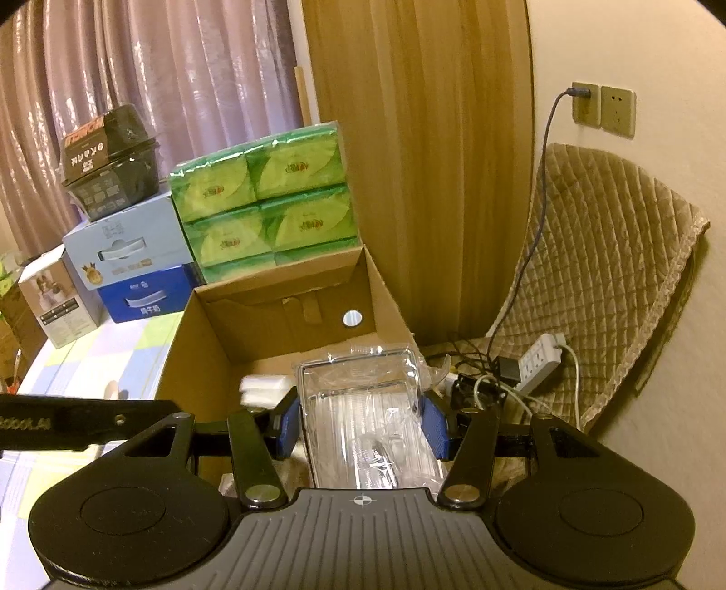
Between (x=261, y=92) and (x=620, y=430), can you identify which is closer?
(x=620, y=430)

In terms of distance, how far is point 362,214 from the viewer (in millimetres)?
729

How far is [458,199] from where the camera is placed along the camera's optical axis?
0.744 metres

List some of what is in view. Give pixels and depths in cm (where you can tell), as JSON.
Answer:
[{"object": "open cardboard box", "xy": [200, 345], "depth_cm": 35.1}, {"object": "clear plastic container", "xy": [363, 400]}, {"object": "black bar", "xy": [91, 425]}, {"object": "power strip", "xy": [540, 359], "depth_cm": 62.7}, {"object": "quilted cushion", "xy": [604, 282], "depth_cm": 49.7}]

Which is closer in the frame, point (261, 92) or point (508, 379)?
point (508, 379)

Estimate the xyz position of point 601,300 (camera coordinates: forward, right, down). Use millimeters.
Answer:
(508, 438, -25)

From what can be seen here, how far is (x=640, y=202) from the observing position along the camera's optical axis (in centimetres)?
37.7

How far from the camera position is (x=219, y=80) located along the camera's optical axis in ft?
3.589

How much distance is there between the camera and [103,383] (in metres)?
0.440

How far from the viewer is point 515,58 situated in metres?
0.545

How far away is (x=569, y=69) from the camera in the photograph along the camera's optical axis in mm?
461

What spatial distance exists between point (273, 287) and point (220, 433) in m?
0.313

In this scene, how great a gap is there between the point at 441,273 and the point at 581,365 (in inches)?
16.72

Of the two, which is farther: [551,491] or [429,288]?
[429,288]

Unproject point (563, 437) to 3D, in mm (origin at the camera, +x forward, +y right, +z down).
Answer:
(74, 53, 32)

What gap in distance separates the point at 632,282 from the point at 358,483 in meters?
0.552

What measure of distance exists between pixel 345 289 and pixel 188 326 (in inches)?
7.33

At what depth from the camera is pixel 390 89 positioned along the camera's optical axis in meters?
0.569
